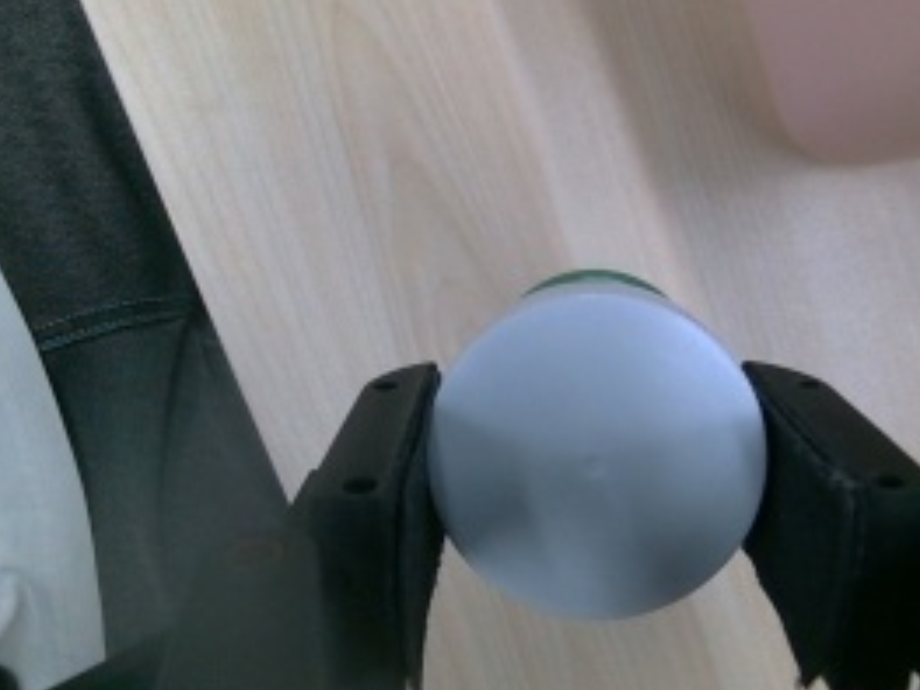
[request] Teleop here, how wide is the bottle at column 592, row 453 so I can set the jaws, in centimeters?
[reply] Around 3.8 cm across.
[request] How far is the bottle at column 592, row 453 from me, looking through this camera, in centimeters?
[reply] It's 8.7 cm away.
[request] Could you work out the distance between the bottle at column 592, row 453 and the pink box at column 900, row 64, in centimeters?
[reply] ~7.7 cm
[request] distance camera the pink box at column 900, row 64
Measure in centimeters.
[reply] 11.1 cm or so.
